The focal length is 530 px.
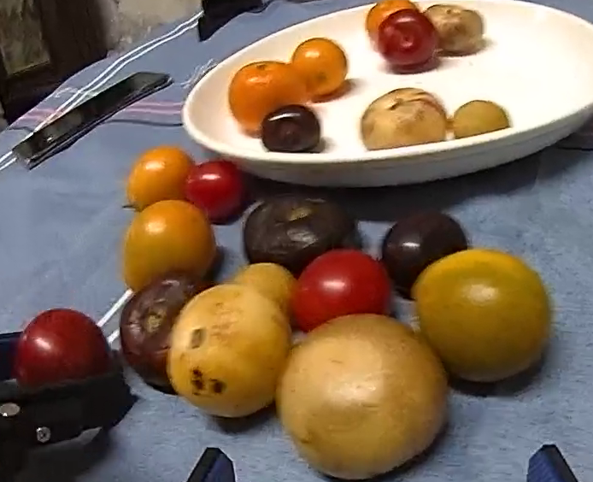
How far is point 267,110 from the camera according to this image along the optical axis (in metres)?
0.286

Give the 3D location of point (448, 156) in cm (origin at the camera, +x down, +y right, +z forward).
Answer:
(-3.3, 5.7, 19.4)

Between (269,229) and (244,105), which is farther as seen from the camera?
(244,105)

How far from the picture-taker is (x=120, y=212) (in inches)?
11.46

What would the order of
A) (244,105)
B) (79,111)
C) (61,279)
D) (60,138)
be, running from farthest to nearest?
(79,111) → (60,138) → (244,105) → (61,279)

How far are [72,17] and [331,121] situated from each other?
60.96 inches

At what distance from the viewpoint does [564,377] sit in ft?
0.437

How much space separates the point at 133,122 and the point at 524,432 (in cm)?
37.4

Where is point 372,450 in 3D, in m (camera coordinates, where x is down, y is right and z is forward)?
(0.050, 0.017, 0.118)

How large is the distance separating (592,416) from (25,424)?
16.2 centimetres

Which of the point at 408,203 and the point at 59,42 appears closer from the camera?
the point at 408,203

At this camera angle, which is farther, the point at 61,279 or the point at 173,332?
the point at 61,279

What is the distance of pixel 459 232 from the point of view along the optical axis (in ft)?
0.575

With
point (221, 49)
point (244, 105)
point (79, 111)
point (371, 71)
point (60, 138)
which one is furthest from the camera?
point (221, 49)

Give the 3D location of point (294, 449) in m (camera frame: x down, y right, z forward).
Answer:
(0.059, -0.002, 0.142)

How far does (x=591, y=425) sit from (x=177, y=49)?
577 millimetres

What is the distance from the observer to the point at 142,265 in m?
0.201

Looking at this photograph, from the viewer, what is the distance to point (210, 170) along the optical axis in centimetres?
24.8

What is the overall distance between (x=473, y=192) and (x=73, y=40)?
165.9 cm

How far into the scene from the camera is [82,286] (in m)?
0.245

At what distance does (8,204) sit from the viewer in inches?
14.56

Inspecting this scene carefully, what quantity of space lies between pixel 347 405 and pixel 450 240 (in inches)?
3.03

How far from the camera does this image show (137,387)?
18.0 cm
